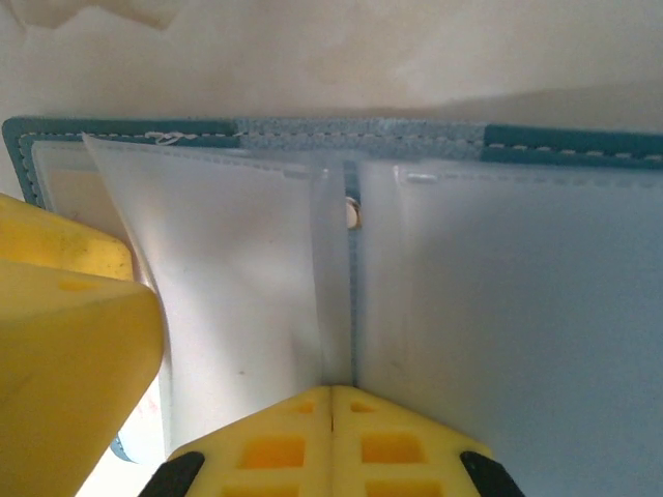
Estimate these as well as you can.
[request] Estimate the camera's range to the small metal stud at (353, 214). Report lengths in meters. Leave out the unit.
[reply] 0.072
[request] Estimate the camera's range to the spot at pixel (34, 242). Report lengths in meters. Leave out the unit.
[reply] 0.075
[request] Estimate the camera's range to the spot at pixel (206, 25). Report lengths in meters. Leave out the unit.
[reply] 0.071
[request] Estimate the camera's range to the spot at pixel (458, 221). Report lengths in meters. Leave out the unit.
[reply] 0.067
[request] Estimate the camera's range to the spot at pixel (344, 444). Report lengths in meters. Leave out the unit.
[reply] 0.065
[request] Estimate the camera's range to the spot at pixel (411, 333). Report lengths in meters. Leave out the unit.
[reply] 0.076
